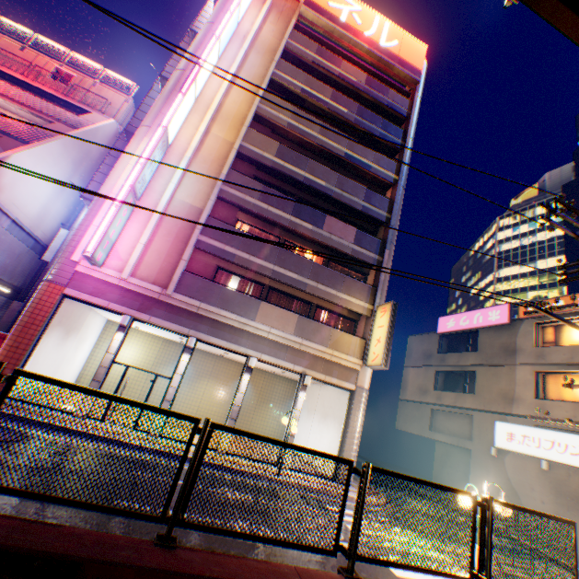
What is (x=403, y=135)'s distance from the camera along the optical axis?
21.1 meters

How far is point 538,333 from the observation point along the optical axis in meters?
18.3

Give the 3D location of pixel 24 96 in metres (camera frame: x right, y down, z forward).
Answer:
(-15.67, -11.41, 17.31)

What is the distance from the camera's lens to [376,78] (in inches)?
910

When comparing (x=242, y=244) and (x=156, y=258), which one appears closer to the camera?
(x=156, y=258)

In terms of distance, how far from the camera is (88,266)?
12503 millimetres

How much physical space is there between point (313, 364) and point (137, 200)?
37.7 ft

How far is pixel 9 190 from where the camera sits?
13.6 m

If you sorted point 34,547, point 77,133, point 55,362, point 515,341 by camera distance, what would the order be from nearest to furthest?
point 34,547
point 55,362
point 77,133
point 515,341

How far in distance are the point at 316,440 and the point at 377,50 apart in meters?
27.4

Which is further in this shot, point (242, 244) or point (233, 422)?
point (242, 244)

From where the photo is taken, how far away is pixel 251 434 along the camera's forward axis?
396 cm

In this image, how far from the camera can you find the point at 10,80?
1936cm

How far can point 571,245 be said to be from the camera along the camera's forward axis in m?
45.1

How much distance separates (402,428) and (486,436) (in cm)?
759

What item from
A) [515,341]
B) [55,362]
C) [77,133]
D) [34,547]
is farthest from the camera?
[515,341]

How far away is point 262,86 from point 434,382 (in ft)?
80.7

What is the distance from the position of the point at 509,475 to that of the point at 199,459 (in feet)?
66.4

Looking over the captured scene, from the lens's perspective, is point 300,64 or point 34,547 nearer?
point 34,547

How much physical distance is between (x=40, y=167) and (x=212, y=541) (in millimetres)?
18228

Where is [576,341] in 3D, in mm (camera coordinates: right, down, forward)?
(15868, 2908, 16365)

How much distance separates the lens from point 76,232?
13.0 meters

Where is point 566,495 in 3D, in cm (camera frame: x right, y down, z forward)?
(1308, 975, 1399)
